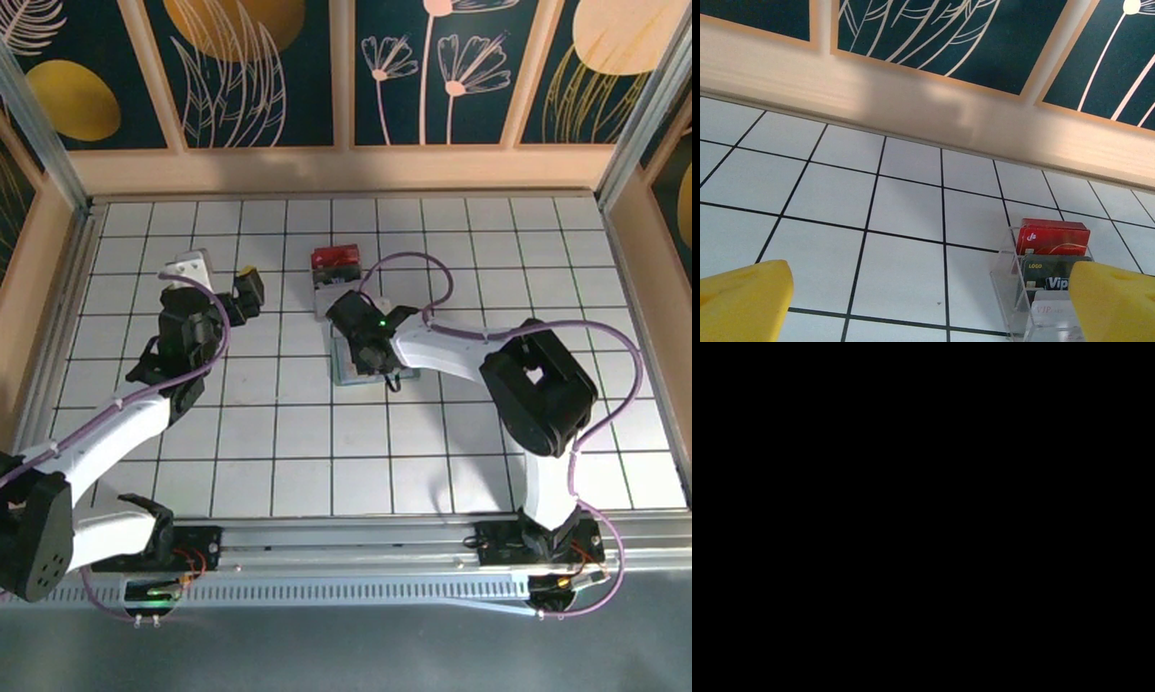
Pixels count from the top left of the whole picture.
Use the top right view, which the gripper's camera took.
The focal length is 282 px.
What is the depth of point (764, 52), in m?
0.438
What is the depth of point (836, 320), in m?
0.261
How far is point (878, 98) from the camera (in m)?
0.485
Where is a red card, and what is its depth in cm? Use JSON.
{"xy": [1053, 238], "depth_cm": 31.2}
